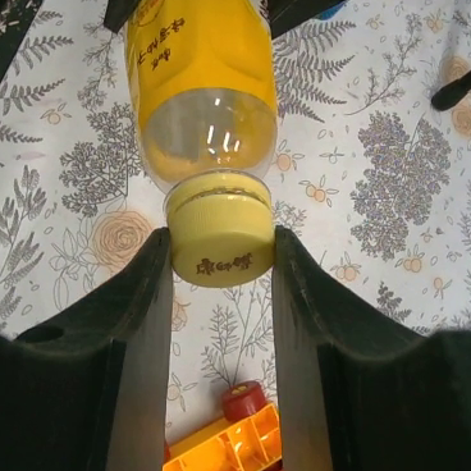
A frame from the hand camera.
Is the bottle at pixel (197, 30) left or right of the gripper, and by how much?
Left 1.0 cm

The bottle at pixel (197, 30) — depth?
16.5 cm

how far left-right is the orange toy car relative to the hand
Right 0.7 cm

